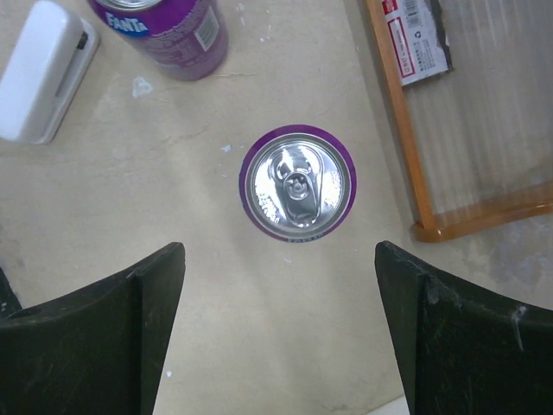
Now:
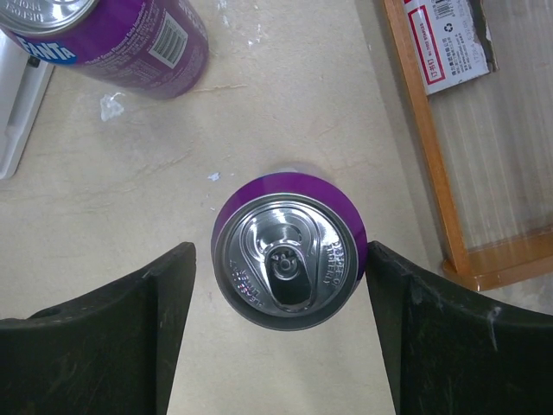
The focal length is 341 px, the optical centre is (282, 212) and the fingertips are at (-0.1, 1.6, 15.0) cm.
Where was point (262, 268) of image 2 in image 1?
[280, 191]
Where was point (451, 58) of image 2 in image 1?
[420, 58]
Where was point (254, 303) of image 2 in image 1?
[273, 218]
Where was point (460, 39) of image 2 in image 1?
[426, 43]
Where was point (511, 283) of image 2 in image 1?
[465, 234]
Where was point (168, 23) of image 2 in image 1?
[210, 14]
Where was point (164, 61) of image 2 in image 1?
[202, 44]
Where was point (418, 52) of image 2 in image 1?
[395, 52]
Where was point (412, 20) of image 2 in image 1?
[390, 27]
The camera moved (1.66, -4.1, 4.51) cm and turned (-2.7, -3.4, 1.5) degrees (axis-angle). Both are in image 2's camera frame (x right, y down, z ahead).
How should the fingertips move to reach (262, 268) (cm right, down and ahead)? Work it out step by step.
In image 1: (280, 191)
Lens distortion: small
With the camera's turn undone = (280, 191) rotated by (2.7, 3.4, -1.5) degrees = (300, 175)
Shift in y = 175 - 268 = -93 px
Pixels from centre = 175 - 212 = -37 px
Depth = (focal length * move down - pixels from centre * move ahead) / shift = (341 * (-4.1) - (-37) * 4.51) / (-93) = (-1398.1 - (-166.87)) / (-93) = -1231.23 / (-93) = 13.2 cm
Right of the camera = (x - centre x) * depth / focal length = (262 - 282) * 13.2 / 341 = -0.8 cm
Down from the camera = (y - centre y) * depth / focal length = (268 - 212) * 13.2 / 341 = 2.2 cm
From the fingertips = (right, down, depth) - fingertips = (-0.8, 2.2, 13.2) - (-0.1, 1.6, 15.0) = (-0.7, 0.6, -1.8) cm
Between the fingers? maybe
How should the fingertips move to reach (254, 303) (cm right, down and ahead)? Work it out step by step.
In image 1: (273, 218)
Lens distortion: small
With the camera's turn undone = (273, 218) rotated by (2.7, 3.4, -1.5) degrees = (293, 202)
Shift in y = 202 - 303 = -101 px
Pixels from centre = 202 - 212 = -10 px
Depth = (focal length * move down - pixels from centre * move ahead) / shift = (341 * (-4.1) - (-10) * 4.51) / (-101) = (-1398.1 - (-45.1)) / (-101) = -1353 / (-101) = 13.4 cm
Right of the camera = (x - centre x) * depth / focal length = (254 - 282) * 13.4 / 341 = -1.1 cm
Down from the camera = (y - centre y) * depth / focal length = (303 - 212) * 13.4 / 341 = 3.6 cm
From the fingertips = (right, down, depth) - fingertips = (-1.1, 3.6, 13.4) - (-0.1, 1.6, 15.0) = (-1.0, 2.0, -1.6) cm
Between the fingers? maybe
